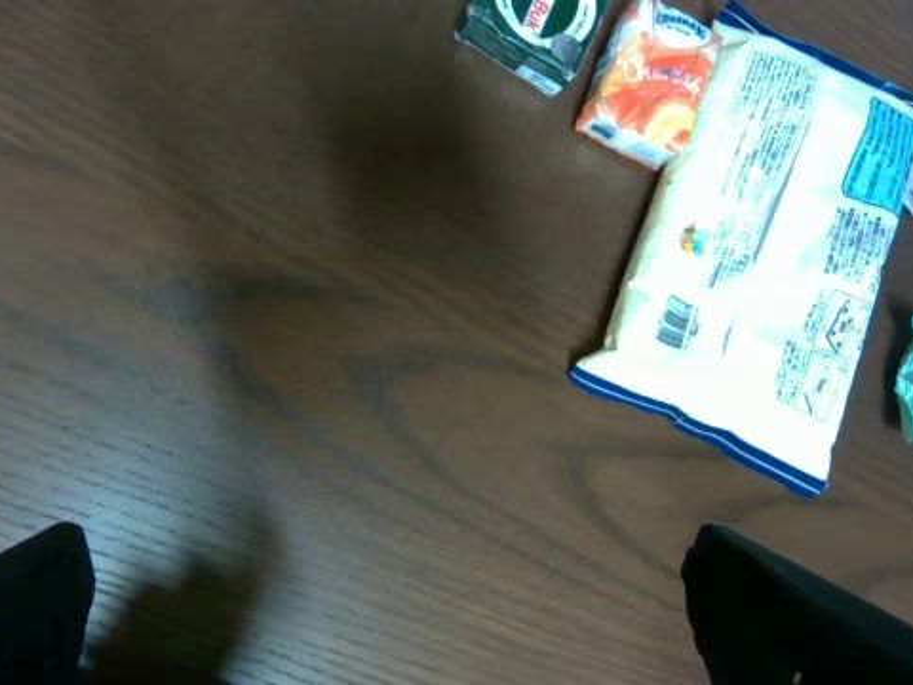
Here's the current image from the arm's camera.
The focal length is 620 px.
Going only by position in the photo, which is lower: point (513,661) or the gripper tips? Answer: Point (513,661) is lower in the photo.
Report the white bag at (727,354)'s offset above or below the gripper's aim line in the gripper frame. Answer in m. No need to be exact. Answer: You'd move 0.06 m down.
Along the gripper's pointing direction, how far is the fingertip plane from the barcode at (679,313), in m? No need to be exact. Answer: The barcode at (679,313) is 0.20 m ahead.
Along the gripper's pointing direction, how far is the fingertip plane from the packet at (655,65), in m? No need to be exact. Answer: The packet at (655,65) is 0.26 m ahead.
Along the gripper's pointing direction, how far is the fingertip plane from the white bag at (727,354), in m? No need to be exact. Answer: The white bag at (727,354) is 0.19 m ahead.
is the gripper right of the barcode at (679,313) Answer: nope
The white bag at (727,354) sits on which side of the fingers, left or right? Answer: Right, I think.
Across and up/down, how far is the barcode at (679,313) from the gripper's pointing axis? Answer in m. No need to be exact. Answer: You'd move 0.14 m right and 0.04 m down.
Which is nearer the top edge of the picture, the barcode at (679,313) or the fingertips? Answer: The barcode at (679,313) is closer to the top edge than the fingertips.
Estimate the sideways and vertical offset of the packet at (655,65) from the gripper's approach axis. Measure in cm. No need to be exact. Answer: Move 13 cm right and 6 cm up.
